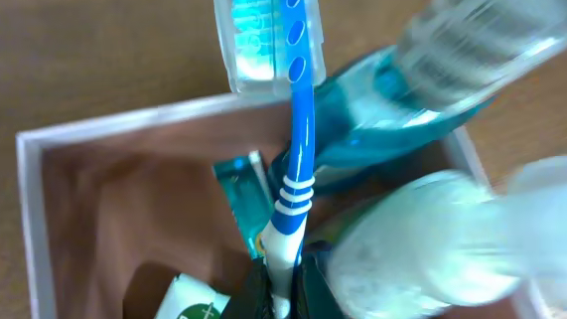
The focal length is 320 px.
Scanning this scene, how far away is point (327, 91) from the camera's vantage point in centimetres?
11.4

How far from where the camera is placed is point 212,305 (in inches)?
6.95

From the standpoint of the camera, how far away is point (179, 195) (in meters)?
0.217

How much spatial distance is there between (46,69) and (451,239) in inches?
10.74

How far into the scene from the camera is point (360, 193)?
0.235 meters

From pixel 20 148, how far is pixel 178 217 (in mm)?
104

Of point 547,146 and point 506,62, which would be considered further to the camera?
point 547,146

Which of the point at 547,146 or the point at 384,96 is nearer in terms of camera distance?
the point at 384,96

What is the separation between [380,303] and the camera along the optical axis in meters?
0.118

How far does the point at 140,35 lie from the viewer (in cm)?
25.0

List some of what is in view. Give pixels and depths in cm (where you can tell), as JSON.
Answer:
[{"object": "green pack", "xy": [191, 314], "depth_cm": 17.3}, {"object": "toothbrush", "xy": [295, 180]}]

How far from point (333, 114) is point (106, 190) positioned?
165mm

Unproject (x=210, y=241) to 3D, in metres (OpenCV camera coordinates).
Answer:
(-0.048, 0.054, 0.212)

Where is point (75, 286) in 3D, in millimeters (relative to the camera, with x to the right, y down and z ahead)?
(-89, 55, 138)

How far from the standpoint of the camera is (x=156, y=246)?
0.675 feet

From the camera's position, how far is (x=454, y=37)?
7.9cm

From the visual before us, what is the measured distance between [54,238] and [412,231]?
5.38 inches

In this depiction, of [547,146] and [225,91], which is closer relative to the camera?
[225,91]
